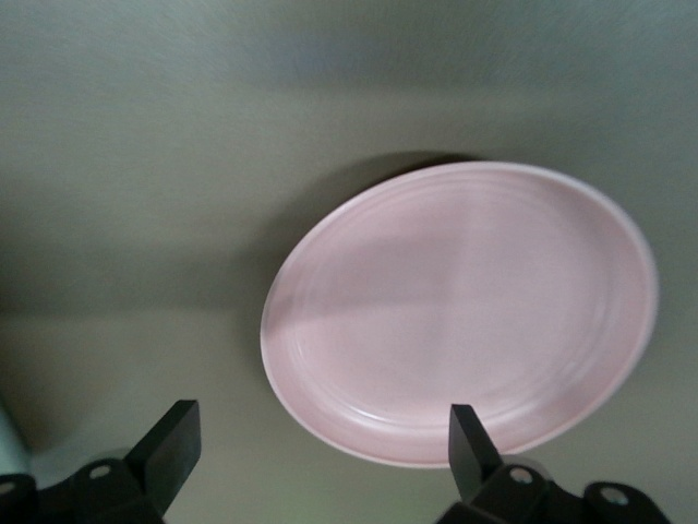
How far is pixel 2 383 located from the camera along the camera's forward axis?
25.0cm

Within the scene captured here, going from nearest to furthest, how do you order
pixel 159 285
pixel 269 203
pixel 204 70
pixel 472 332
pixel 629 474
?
1. pixel 204 70
2. pixel 269 203
3. pixel 159 285
4. pixel 472 332
5. pixel 629 474

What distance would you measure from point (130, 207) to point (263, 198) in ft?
0.206

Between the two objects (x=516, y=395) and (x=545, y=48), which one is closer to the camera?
(x=545, y=48)

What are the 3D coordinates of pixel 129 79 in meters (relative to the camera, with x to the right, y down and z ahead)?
(-0.090, -0.075, 0.169)

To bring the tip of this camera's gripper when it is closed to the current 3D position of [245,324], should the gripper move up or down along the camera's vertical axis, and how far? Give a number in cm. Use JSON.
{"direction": "up", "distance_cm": 3.0}

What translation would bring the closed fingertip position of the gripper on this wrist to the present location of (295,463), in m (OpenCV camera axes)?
(-0.031, 0.079, 0.138)

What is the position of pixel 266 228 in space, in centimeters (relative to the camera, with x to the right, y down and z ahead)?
(-4.2, -1.9, 20.7)

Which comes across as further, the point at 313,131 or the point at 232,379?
the point at 232,379

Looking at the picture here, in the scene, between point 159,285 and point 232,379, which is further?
point 232,379

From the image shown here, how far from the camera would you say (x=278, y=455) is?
29.7 centimetres

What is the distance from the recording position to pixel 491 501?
9.5 cm

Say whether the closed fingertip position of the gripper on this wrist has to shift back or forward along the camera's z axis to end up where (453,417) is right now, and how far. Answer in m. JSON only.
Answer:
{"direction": "back", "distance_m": 0.020}

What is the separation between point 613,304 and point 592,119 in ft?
0.344

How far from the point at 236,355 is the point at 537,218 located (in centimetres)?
18.1

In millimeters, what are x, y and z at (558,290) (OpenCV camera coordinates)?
(114, 13, 231)

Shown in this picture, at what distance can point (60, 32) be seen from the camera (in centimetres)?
15.9

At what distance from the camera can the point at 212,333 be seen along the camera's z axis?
23.8 cm

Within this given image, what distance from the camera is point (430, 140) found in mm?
188

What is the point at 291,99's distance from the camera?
0.578 ft

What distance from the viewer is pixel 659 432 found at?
303 millimetres

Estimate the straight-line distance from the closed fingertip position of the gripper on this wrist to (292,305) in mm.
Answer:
72

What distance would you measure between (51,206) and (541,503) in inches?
8.82

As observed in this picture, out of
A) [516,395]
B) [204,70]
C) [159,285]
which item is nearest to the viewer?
[204,70]

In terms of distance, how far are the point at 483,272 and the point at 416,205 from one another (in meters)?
0.055

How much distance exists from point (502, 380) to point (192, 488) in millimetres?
238

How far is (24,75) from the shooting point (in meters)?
0.167
